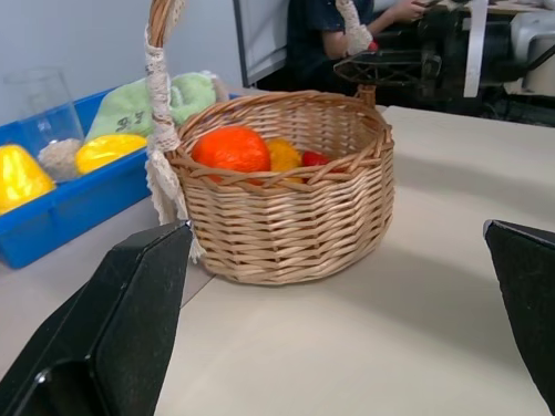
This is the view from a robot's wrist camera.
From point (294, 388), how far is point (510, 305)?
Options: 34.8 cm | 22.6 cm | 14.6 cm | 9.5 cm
22.6 cm

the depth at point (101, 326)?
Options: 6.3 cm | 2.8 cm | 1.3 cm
6.3 cm

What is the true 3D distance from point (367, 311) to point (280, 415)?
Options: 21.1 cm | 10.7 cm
10.7 cm

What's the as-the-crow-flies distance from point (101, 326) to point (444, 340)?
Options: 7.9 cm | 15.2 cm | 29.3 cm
29.3 cm

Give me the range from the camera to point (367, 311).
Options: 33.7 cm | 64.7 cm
33.7 cm

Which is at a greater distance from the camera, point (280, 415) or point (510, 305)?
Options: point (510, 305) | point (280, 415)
point (280, 415)

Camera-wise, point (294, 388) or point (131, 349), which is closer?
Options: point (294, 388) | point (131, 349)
point (131, 349)

